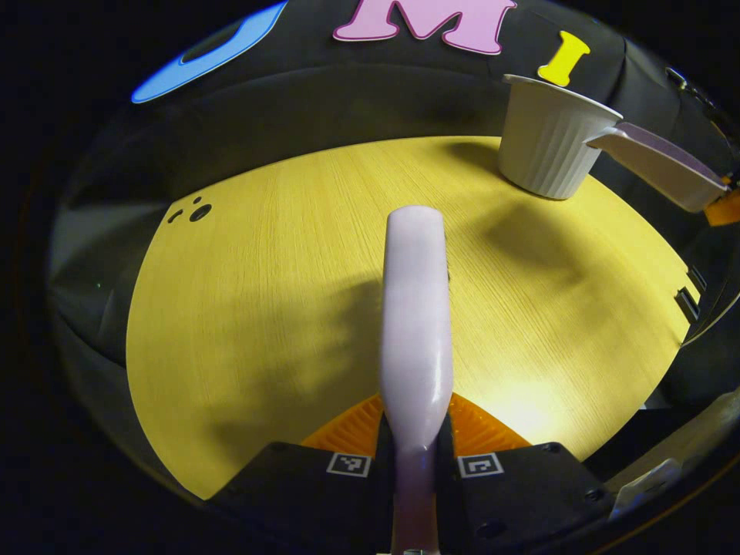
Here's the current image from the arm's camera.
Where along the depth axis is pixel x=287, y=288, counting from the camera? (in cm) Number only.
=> 27.4
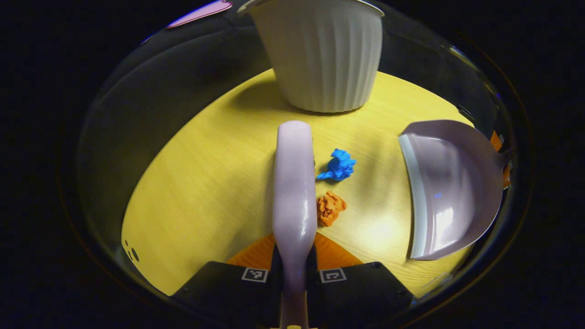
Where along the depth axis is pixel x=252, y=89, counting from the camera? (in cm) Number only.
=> 35.7
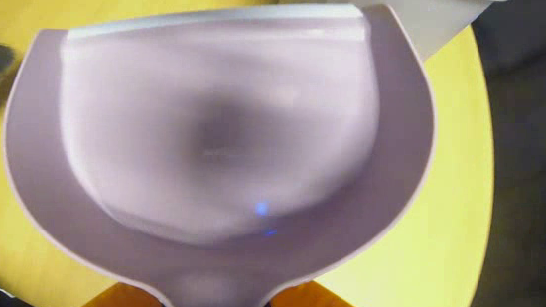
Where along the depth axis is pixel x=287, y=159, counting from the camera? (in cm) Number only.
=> 16.2
